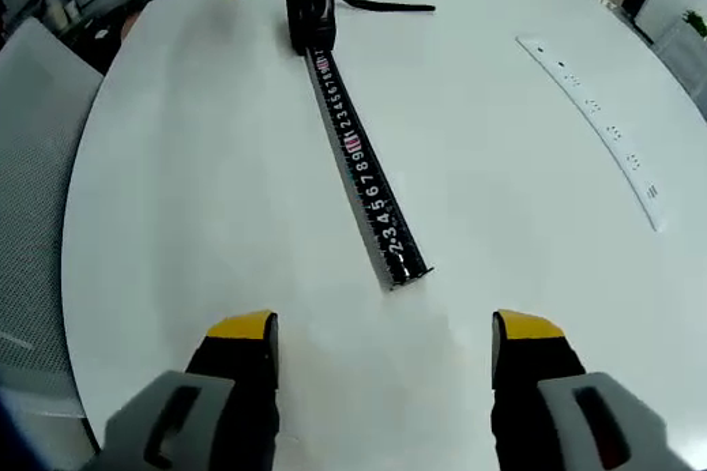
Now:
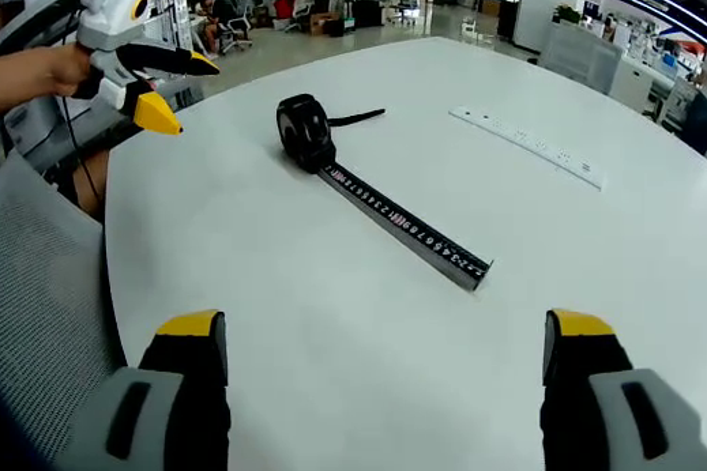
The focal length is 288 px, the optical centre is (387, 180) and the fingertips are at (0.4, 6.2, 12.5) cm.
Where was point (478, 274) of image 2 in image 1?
[408, 274]
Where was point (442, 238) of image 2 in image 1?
[388, 195]
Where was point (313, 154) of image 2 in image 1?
[311, 32]
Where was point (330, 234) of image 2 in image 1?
[274, 133]
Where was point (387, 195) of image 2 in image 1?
[355, 107]
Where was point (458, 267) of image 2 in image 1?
[384, 251]
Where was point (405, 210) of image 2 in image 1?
[365, 135]
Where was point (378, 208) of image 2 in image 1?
[337, 120]
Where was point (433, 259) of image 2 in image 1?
[362, 221]
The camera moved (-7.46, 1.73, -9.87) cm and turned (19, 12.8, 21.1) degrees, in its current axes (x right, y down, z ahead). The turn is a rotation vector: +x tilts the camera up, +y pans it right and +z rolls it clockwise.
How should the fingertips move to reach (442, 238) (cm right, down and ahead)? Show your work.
In image 1: (388, 195)
Lens distortion: small
Without the rotation = (388, 195) rotated by (-19, -12.8, -21.1) degrees = (346, 307)
Disparity in x = 346 − 442 = -96 px
Pixels from centre = 346 − 387 = -41 px
Depth = (focal length × move right − pixels from centre × move ahead) ÷ disparity = (288 × (-7.46) − (-41) × (-9.87)) ÷ (-96) = (-2148.48 − 404.67) ÷ (-96) = -2553.15 ÷ (-96) = 26.6 cm
Right of the camera ≈ 5.1 cm
Down from the camera ≈ 5.6 cm
Offset = (right, down, depth) − fingertips = (5.1, 5.6, 26.6) − (0.4, 6.2, 12.5) = (4.7, -0.6, 14.1) cm
Between the fingers? no
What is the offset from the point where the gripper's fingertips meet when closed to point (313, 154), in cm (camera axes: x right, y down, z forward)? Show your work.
In image 1: (311, 32)
Lens distortion: too large to triangulate
Estimated depth ≈ 34.0 cm
Right of the camera ≈ -9.0 cm
Down from the camera ≈ -3.1 cm
Offset = (right, down, depth) − fingertips = (-9.0, -3.1, 34.0) − (0.4, 6.2, 12.5) = (-9.4, -9.3, 21.5) cm
Between the fingers? no
